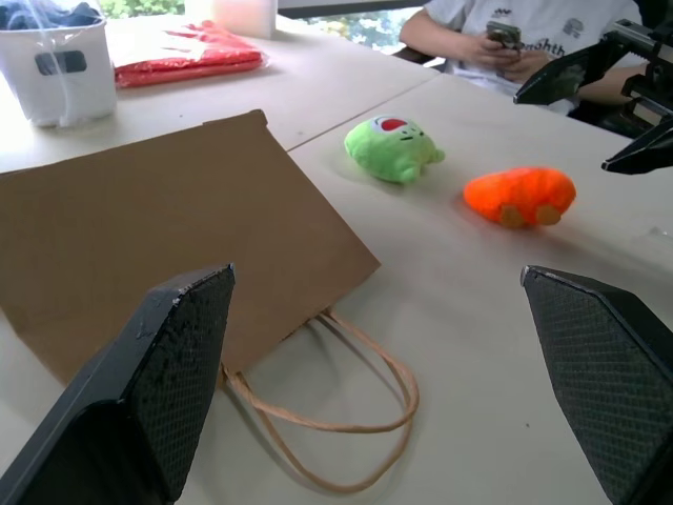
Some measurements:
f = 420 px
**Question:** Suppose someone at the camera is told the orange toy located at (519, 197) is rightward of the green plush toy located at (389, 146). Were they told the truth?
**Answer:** Yes

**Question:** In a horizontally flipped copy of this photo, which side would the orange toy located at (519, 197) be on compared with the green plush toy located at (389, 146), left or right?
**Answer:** Left

